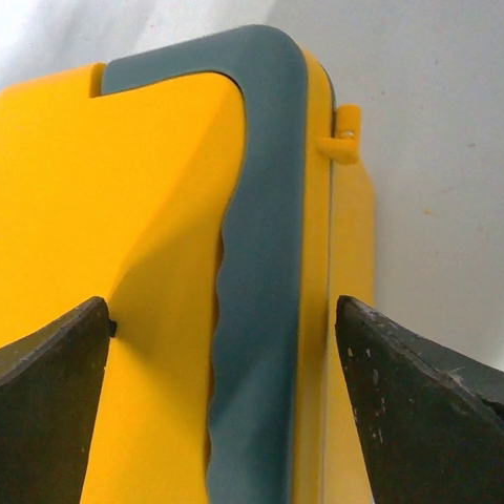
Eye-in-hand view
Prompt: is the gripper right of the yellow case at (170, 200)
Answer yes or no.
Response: yes

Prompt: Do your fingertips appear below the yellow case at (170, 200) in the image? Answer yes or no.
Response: yes

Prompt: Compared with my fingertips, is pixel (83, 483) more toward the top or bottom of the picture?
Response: bottom

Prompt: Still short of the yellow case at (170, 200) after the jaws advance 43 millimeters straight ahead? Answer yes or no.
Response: no

